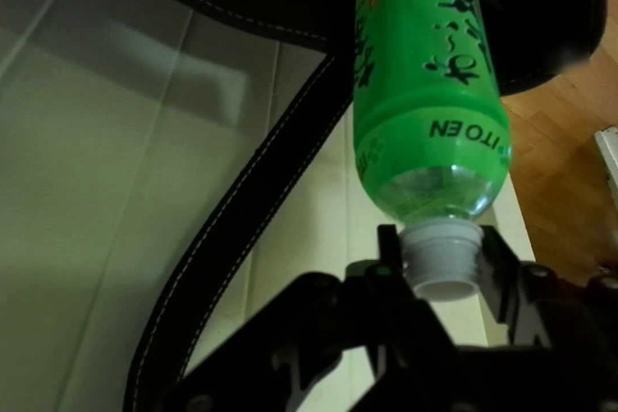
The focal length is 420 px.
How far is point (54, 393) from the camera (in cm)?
19.1
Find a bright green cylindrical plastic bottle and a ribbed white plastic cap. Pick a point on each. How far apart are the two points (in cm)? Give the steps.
Bright green cylindrical plastic bottle: at (431, 109), depth ≈ 15.3 cm
Ribbed white plastic cap: at (441, 266), depth ≈ 14.4 cm
Offset across the image ≈ 5.6 cm
Depth offset = 15.3 - 14.4 = 0.9 cm
Straight-line distance = √(offset across the image² + depth offset²) = √(5.6² + 0.9²) = 5.7 cm
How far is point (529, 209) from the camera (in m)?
1.752
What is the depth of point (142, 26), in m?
0.327
